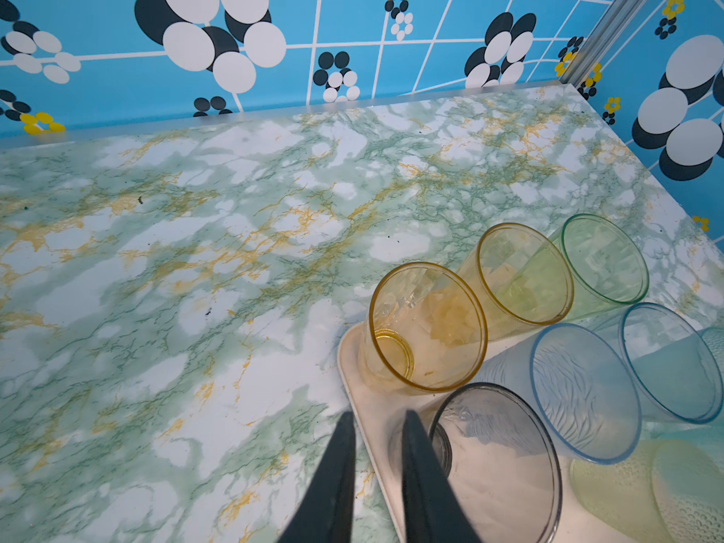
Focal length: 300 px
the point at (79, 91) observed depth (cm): 37
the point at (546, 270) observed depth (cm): 26
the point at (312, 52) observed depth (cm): 44
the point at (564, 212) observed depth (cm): 48
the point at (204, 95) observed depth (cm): 43
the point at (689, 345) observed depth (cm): 24
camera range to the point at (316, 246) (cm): 38
